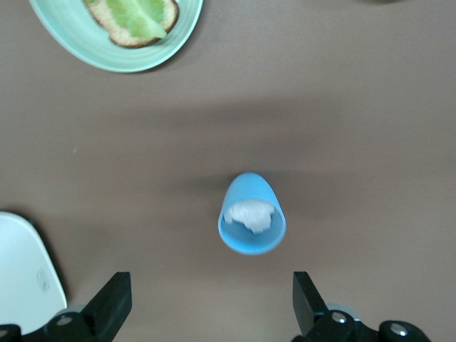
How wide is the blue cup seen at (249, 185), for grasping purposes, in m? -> My estimate is 0.08 m.
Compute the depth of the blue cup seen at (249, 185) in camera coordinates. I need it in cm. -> Maybe 36 cm.
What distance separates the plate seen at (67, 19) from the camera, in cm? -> Around 33 cm.
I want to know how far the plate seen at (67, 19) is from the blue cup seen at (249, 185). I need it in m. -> Best guess: 0.30 m.
